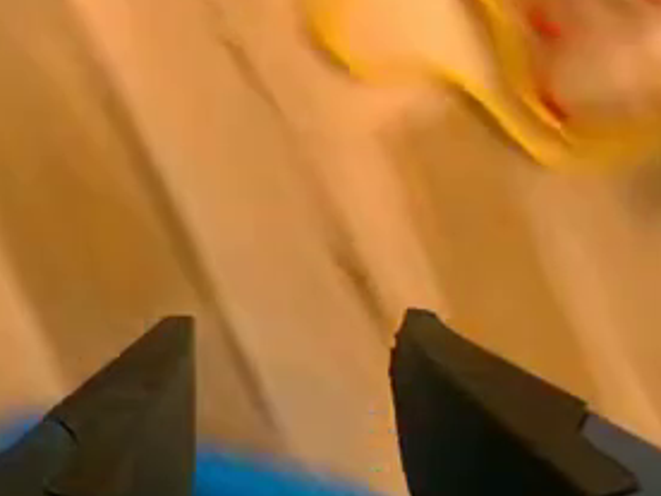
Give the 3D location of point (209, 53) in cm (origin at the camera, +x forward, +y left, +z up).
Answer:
(19.1, 3.1, 4.9)

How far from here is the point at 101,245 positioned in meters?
0.19

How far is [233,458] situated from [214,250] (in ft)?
0.18

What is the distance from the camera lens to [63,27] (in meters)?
0.18

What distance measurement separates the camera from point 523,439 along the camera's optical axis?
0.07 m

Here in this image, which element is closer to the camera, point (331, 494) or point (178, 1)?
point (178, 1)

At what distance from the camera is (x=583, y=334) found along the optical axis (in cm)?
23.1

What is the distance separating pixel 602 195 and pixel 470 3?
65 millimetres

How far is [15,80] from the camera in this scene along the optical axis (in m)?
0.18

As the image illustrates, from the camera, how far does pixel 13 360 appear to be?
0.19 m

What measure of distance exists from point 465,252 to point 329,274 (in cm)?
3.9

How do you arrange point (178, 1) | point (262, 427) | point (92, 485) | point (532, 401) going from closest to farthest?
point (92, 485) → point (532, 401) → point (178, 1) → point (262, 427)

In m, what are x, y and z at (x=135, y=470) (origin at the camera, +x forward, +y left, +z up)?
(0.063, 0.016, -0.018)

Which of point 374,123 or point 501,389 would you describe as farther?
point 374,123

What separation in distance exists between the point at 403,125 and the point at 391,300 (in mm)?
47

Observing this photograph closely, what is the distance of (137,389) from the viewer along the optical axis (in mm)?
77

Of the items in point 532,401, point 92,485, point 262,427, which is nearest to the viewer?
point 92,485

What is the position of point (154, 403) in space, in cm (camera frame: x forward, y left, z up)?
(7.4, 1.7, -1.5)

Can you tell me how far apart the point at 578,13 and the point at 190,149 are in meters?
0.11

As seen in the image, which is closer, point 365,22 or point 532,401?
point 532,401

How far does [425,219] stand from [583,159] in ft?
0.16

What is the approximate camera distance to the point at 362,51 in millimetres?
202

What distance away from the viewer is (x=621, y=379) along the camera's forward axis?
0.24 metres
